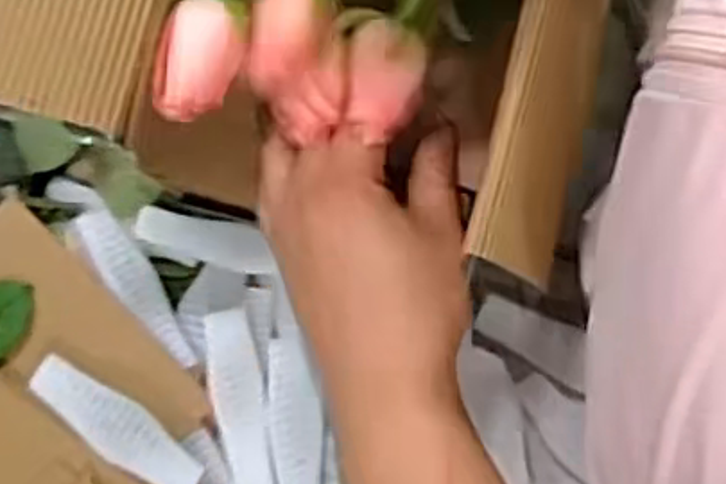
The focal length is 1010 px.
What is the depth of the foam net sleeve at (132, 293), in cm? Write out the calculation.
Endpoints: (82, 212), (196, 367)
Physical size ≈ 9.6 cm
Size in pixels = √((196 − 82)² + (367 − 212)²) = 192 px
Distance from the camera = focal length × physical size / size in pixels = 1010 × 9.6 / 192 = 50.5 cm
